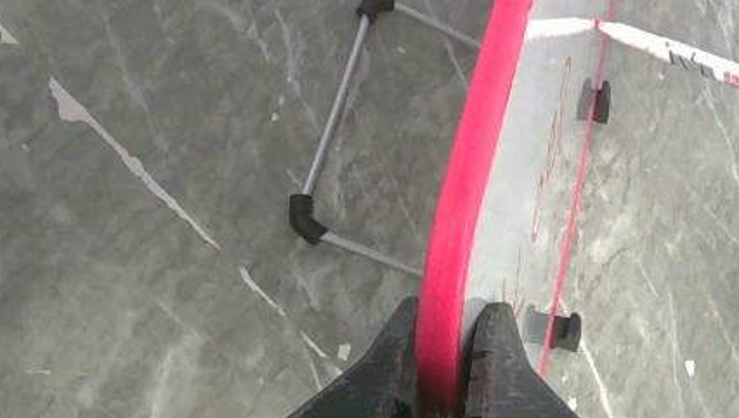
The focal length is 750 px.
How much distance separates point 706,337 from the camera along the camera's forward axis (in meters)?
0.476

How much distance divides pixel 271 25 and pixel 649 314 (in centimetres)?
28.7

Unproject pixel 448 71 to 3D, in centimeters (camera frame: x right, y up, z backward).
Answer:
(4.7, 8.0, -43.9)

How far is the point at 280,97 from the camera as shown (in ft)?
1.266

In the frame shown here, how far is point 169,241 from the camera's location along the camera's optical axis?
1.120 ft

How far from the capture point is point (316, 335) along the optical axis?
35.7 centimetres

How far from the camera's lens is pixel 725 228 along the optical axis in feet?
1.699

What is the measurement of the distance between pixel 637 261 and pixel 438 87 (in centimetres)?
17.3

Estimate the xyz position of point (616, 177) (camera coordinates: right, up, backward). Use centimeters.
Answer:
(16.5, 2.1, -48.1)

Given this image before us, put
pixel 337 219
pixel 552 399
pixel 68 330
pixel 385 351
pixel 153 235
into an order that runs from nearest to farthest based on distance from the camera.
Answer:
1. pixel 552 399
2. pixel 385 351
3. pixel 68 330
4. pixel 153 235
5. pixel 337 219

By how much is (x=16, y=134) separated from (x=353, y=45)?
169 millimetres

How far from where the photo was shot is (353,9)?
0.422m

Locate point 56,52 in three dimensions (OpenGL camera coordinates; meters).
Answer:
(-0.132, 0.067, -0.345)

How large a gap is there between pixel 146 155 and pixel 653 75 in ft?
1.195

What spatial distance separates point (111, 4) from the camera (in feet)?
1.188

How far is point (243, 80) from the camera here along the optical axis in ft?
1.246

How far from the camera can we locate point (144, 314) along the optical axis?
0.328 m

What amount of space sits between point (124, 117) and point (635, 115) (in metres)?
0.335

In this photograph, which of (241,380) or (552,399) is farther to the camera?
(241,380)

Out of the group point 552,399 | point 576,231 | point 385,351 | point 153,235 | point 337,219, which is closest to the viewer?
point 552,399

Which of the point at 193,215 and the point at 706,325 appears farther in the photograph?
the point at 706,325

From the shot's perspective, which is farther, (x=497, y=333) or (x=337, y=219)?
(x=337, y=219)

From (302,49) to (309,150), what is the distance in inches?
2.19
